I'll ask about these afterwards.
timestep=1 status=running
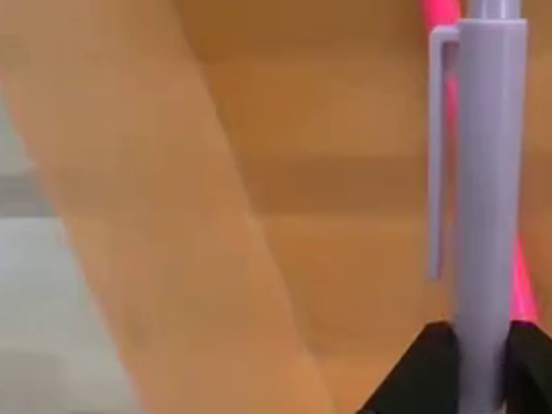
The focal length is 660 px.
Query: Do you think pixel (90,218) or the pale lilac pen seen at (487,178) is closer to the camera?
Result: The pale lilac pen seen at (487,178)
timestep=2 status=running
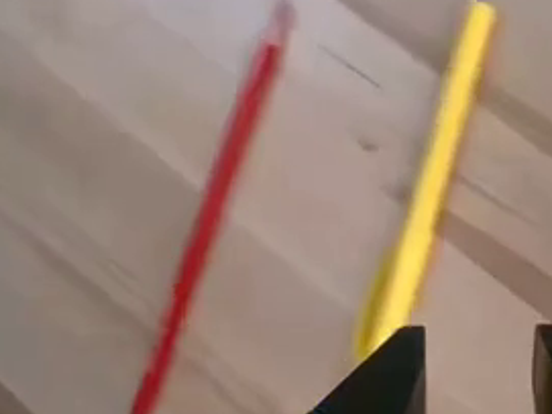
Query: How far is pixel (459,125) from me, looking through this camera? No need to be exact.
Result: ~21cm
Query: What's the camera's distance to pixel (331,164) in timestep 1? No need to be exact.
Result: ~19cm
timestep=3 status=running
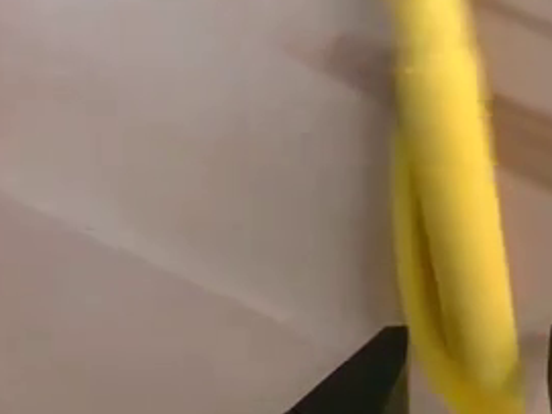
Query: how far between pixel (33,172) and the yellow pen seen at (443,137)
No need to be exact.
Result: ~7cm
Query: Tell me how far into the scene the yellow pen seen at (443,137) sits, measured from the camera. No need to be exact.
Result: ~9cm
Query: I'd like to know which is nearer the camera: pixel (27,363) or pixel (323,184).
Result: Pixel (323,184)
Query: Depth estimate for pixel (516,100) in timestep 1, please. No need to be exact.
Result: ~9cm
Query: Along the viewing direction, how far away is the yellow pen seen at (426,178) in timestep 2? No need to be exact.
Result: ~22cm
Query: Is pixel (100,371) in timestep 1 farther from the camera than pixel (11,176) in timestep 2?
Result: No
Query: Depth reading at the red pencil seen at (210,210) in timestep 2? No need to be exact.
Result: ~26cm
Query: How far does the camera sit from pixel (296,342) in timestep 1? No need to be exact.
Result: ~20cm
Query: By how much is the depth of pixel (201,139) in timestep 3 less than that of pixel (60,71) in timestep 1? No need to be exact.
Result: 10cm
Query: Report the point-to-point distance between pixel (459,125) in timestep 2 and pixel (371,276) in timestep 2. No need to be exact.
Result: ~6cm
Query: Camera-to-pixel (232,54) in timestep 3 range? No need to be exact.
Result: ~11cm
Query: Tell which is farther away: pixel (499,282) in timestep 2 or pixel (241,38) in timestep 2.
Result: Pixel (241,38) in timestep 2
